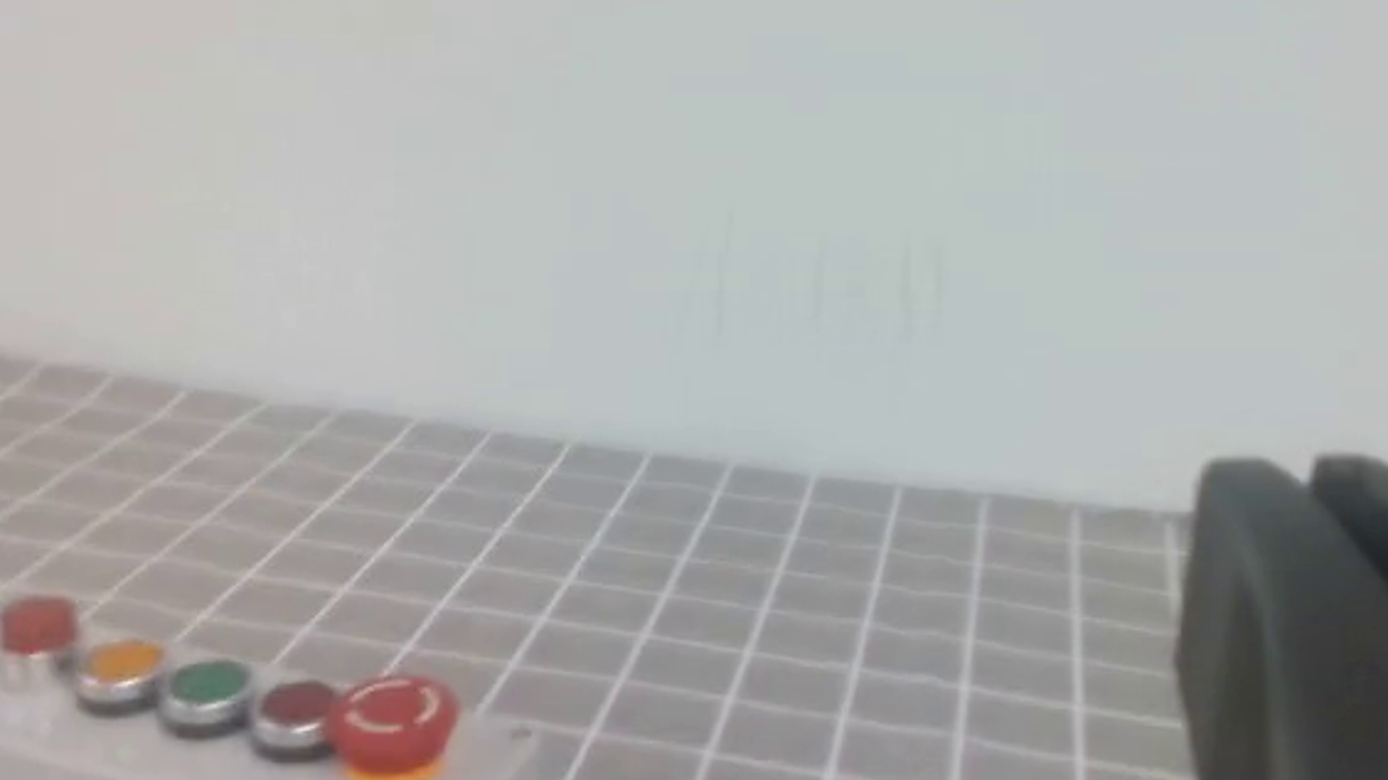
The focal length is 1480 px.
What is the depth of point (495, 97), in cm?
80.0
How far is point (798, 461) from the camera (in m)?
0.83
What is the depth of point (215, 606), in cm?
66.4
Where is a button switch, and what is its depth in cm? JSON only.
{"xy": [390, 727], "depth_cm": 44.6}
